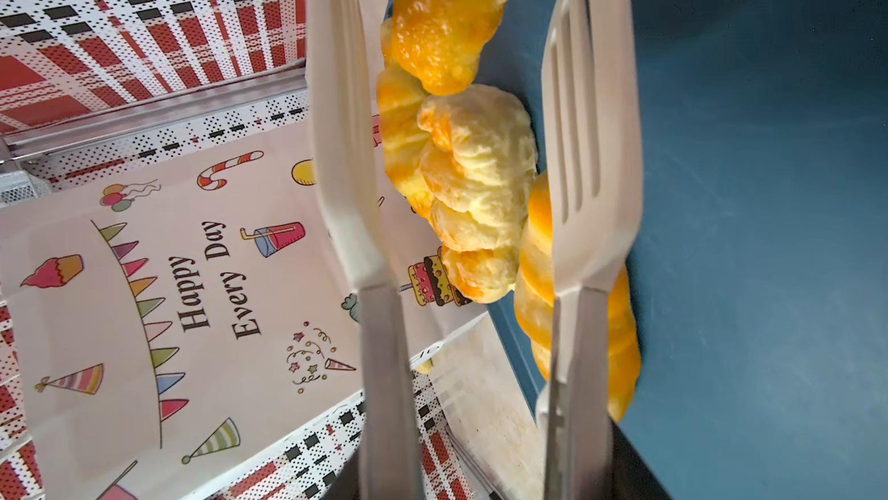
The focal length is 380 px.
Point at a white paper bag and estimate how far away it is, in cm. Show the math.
Position in the image: (180, 302)
Edges: (139, 169), (224, 480)
Apparent size = √((224 - 139)² + (480 - 169)²) = 322 px
Actual size ≈ 20.8 cm
Distance = focal length × actual size / apparent size = 380 × 20.8 / 322 = 24.5 cm
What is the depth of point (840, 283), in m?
0.102
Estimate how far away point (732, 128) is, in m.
0.110
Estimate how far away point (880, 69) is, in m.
0.081
